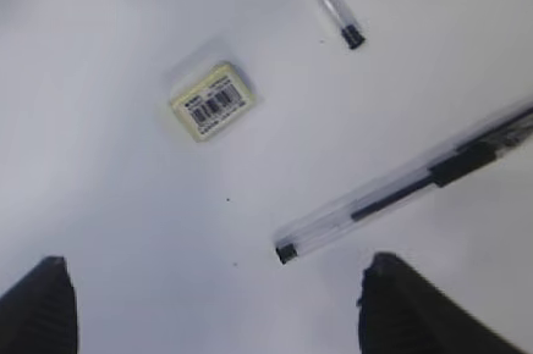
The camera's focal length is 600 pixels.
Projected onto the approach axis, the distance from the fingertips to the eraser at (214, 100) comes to 141 mm.
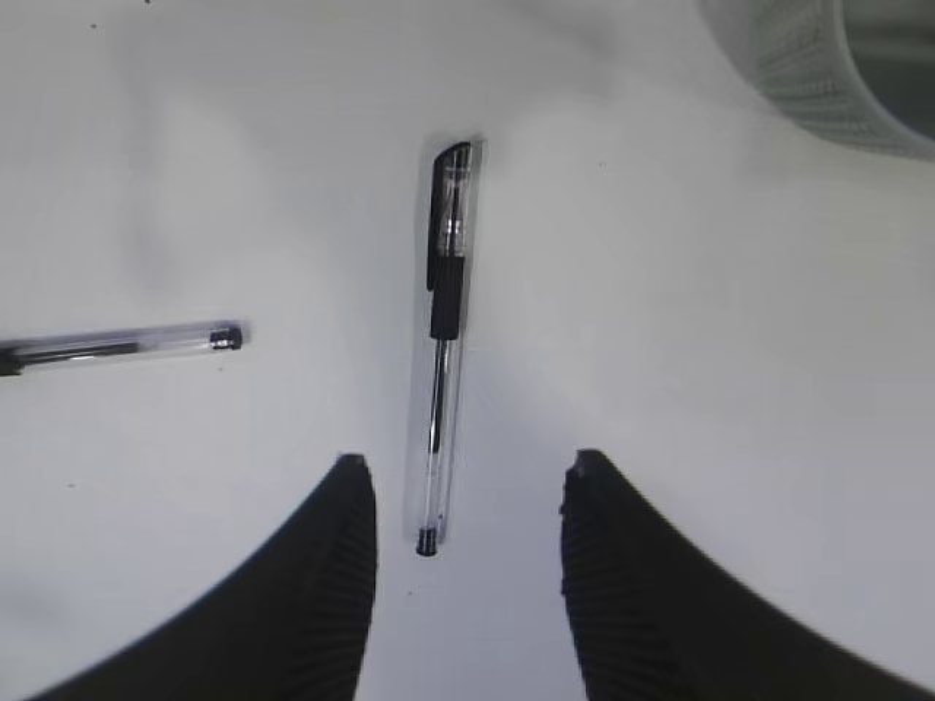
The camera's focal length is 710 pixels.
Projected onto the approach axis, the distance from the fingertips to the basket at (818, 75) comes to 71 mm.
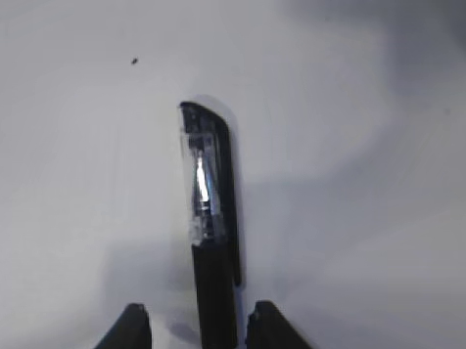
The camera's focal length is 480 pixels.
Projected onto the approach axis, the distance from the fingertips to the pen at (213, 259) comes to 16 mm.
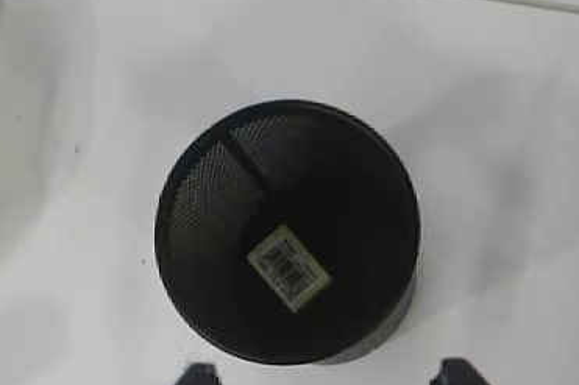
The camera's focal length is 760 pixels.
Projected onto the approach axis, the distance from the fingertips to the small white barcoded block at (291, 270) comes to 189 mm.
